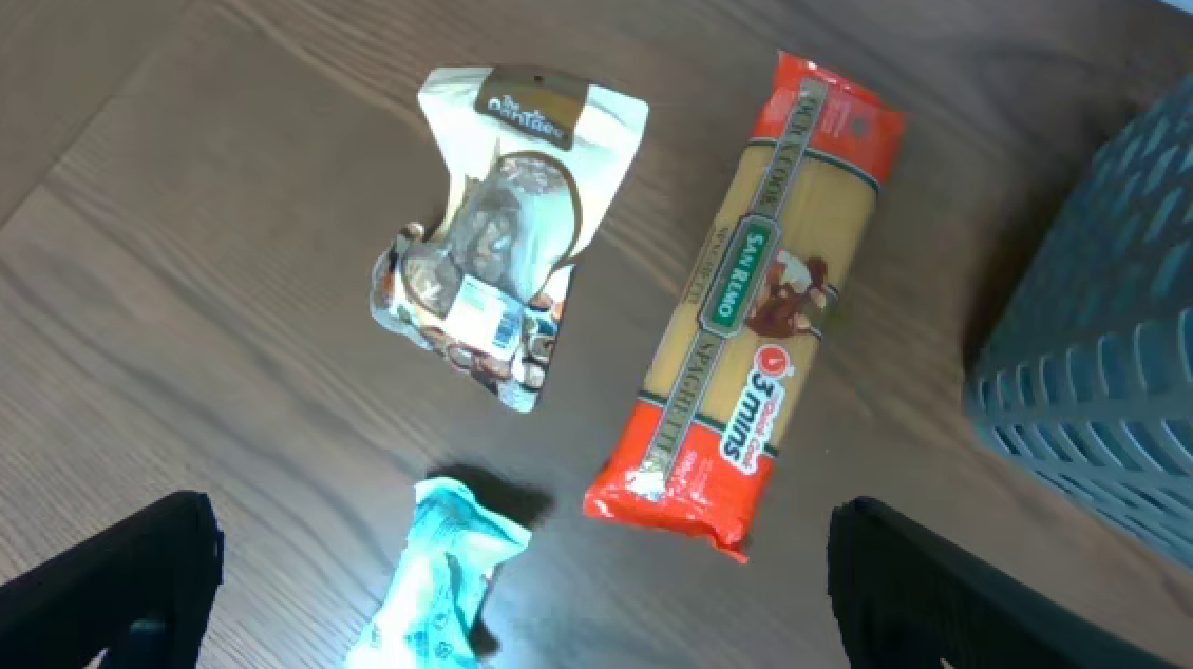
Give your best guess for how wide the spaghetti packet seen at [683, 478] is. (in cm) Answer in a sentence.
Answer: The width across the spaghetti packet seen at [683, 478] works out to 8.4 centimetres.
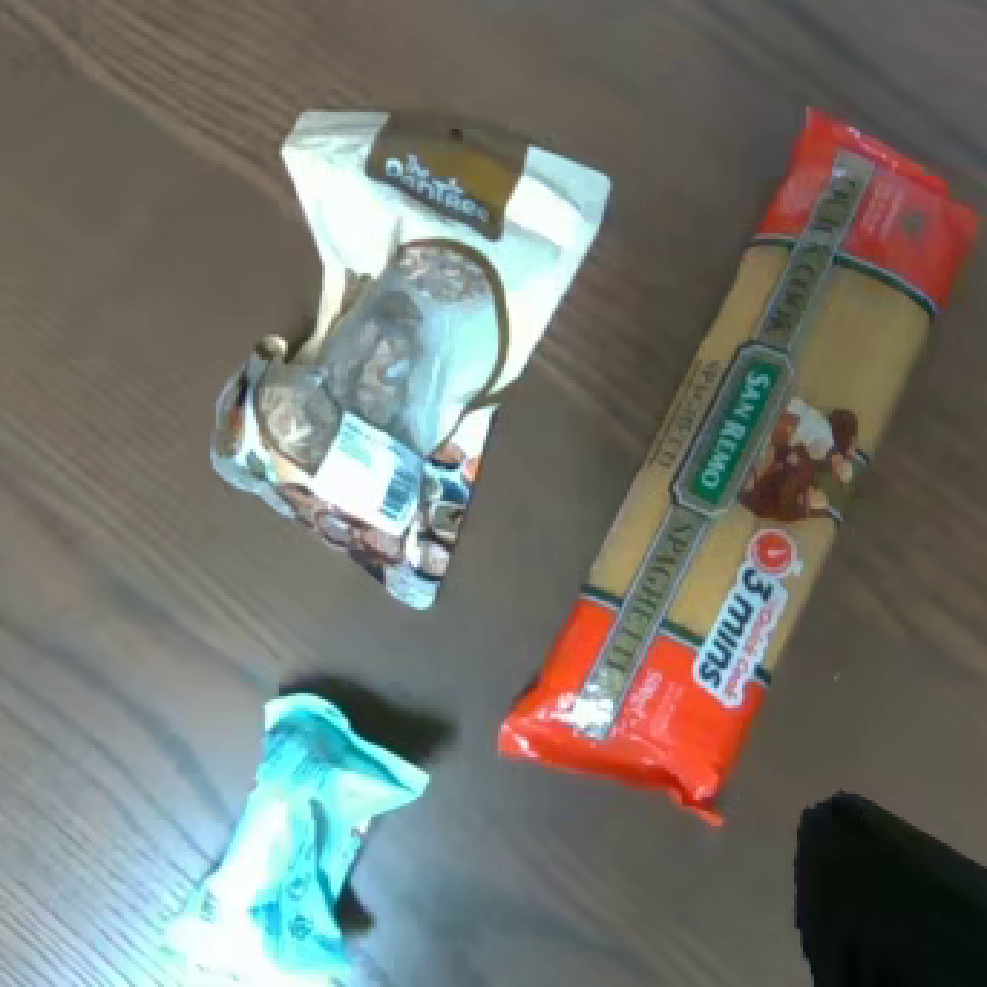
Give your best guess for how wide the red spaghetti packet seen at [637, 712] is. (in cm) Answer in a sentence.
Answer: The width across the red spaghetti packet seen at [637, 712] works out to 8.3 centimetres.
